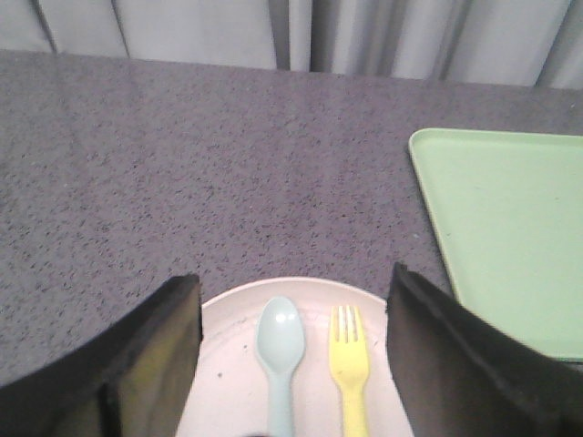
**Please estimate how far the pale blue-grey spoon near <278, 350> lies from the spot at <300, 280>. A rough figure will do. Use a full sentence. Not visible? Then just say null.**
The actual distance between the pale blue-grey spoon near <278, 350> and the spot at <300, 280> is close to 0.05 m.

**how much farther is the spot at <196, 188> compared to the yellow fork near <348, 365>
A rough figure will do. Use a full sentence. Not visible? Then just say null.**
The extra depth of the spot at <196, 188> over the yellow fork near <348, 365> is 0.12 m.

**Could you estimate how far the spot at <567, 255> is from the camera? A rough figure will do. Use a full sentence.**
The distance between the camera and the spot at <567, 255> comes out to 0.37 m.

